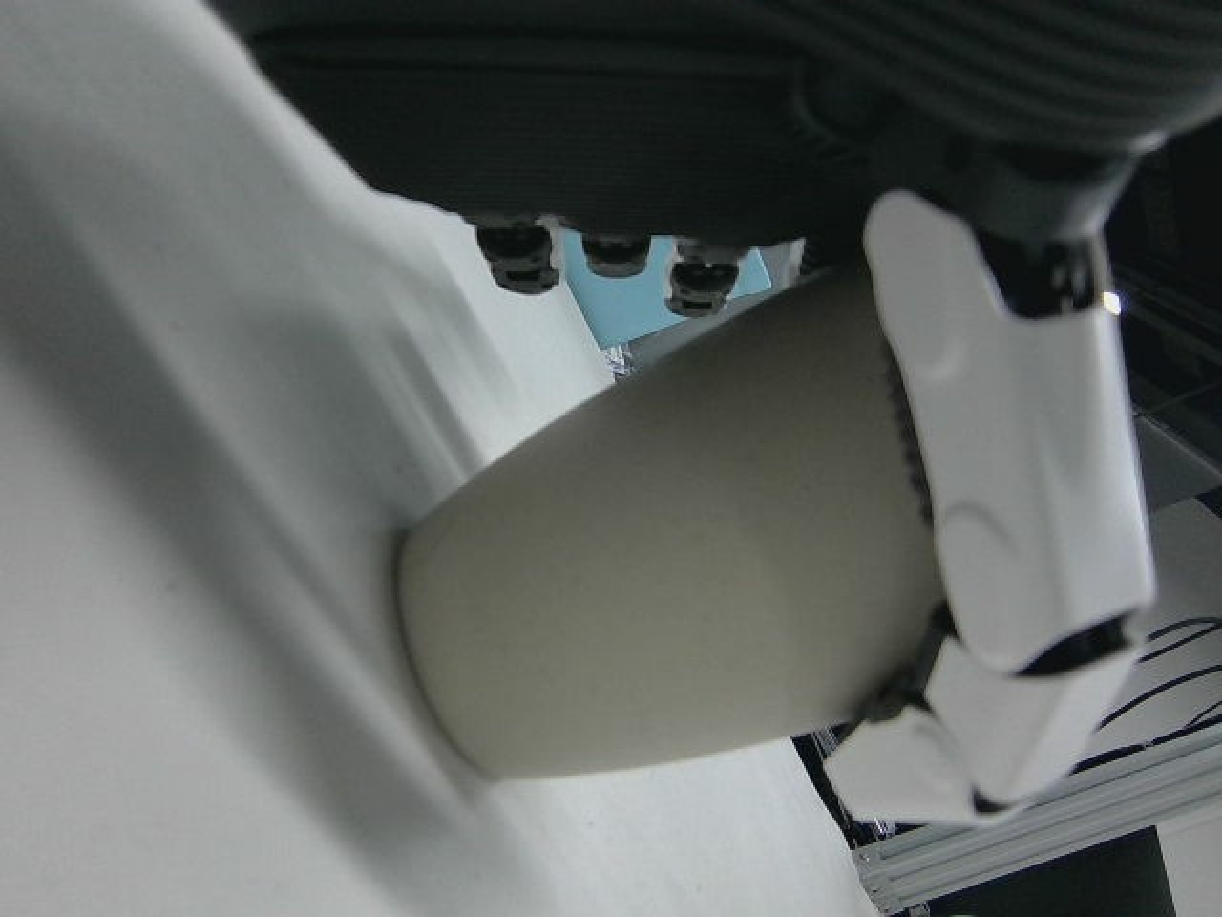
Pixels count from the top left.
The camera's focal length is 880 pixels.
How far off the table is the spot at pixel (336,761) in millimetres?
0
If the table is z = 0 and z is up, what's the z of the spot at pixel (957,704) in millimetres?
78
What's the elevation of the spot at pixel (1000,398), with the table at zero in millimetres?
89
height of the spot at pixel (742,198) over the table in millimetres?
78
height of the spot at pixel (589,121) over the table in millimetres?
67
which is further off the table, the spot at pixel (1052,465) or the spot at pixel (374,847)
spot at pixel (1052,465)
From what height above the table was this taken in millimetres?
69
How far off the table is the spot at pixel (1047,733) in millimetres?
84
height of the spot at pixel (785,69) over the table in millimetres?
84
